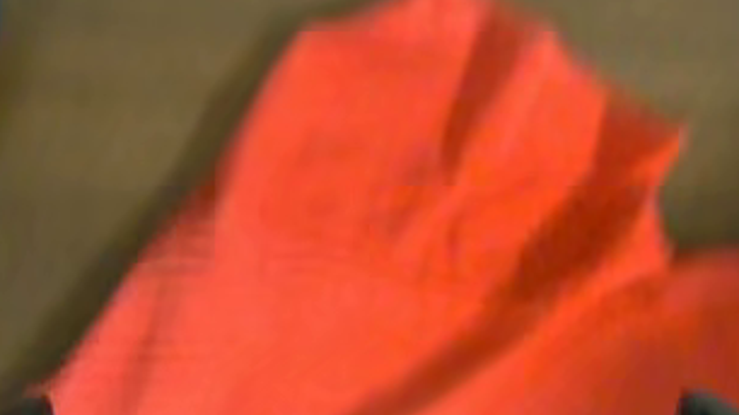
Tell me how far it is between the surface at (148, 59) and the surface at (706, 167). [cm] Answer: Just about 27.6cm.
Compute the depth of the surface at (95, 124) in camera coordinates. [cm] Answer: Estimated at 32.9cm.
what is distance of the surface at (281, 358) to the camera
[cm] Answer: 33.5cm or so.
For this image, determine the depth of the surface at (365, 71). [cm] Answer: Around 35.9cm.
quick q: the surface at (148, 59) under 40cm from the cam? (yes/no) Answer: yes
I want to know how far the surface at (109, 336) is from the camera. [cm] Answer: It's roughly 32.0cm from the lens.
